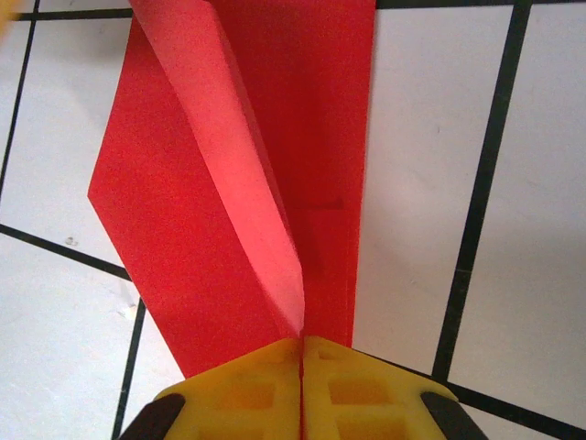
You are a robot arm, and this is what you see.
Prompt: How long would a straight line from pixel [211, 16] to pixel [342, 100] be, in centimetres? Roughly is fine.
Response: 6

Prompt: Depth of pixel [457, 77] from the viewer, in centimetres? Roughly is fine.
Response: 9

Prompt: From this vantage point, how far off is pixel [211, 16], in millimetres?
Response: 121

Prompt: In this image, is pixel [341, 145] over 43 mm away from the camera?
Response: Yes

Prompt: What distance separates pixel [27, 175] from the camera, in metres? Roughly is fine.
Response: 0.16

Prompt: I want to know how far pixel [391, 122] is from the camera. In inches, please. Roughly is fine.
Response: 4

